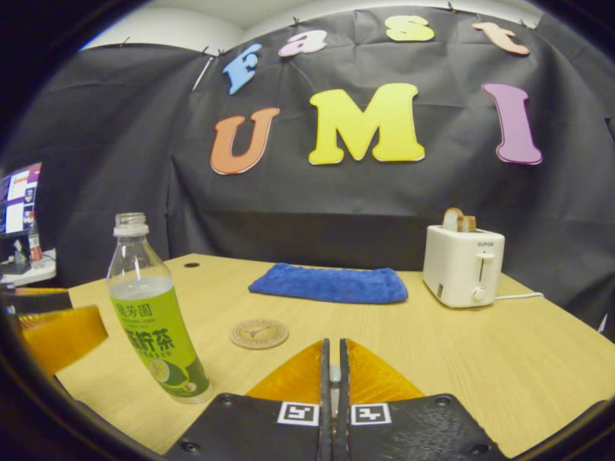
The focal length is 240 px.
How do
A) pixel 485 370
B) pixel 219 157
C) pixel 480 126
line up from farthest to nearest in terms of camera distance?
pixel 219 157 → pixel 480 126 → pixel 485 370

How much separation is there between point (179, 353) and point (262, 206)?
2.191ft

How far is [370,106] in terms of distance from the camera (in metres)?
0.63

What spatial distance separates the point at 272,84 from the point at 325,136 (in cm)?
43.3

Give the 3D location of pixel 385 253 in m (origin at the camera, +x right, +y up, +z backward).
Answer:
(0.224, -0.075, -0.639)

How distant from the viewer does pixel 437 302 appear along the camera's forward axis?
16.08 inches

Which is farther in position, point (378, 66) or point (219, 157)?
point (219, 157)

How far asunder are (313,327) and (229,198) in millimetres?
664

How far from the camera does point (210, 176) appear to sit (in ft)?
2.91

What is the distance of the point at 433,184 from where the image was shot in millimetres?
560

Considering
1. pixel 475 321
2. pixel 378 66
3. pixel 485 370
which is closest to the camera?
pixel 485 370

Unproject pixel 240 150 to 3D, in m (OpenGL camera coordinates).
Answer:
(-0.271, 0.353, -0.838)

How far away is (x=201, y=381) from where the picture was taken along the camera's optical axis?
0.16m

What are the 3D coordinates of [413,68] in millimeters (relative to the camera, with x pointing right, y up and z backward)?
(331, 642, -549)

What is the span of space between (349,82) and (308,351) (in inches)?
34.34

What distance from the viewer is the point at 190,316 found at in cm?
36.2

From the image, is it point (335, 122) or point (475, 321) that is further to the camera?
point (335, 122)

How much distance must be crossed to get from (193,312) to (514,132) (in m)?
0.93

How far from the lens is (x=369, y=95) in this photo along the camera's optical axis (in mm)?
628

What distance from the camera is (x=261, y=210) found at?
0.78m

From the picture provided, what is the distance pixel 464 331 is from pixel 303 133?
0.77 metres

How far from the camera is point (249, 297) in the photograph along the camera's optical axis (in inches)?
18.30
